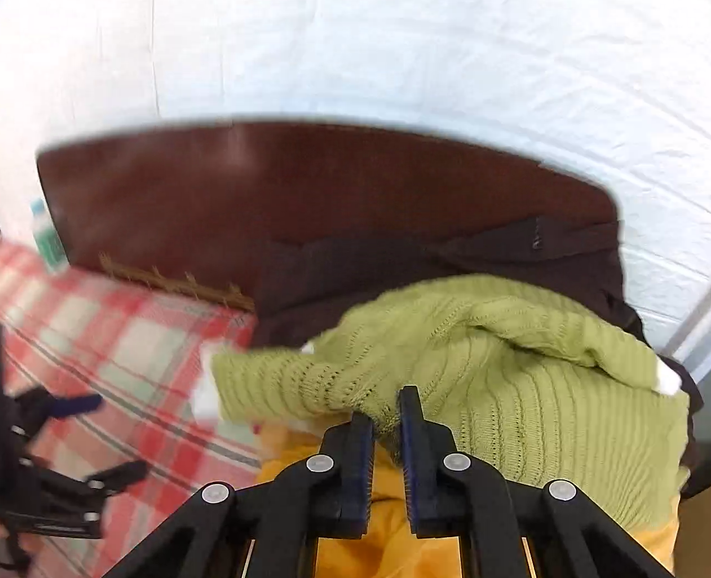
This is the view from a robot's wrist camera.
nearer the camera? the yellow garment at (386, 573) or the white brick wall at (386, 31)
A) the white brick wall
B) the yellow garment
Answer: B
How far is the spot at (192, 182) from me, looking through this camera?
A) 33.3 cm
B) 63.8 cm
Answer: A
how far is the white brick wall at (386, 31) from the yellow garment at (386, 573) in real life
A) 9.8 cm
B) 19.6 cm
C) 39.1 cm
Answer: C
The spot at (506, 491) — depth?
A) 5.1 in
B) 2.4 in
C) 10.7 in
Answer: B
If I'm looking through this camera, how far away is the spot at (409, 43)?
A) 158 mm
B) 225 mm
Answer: B
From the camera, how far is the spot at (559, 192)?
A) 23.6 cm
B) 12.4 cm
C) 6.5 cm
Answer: A
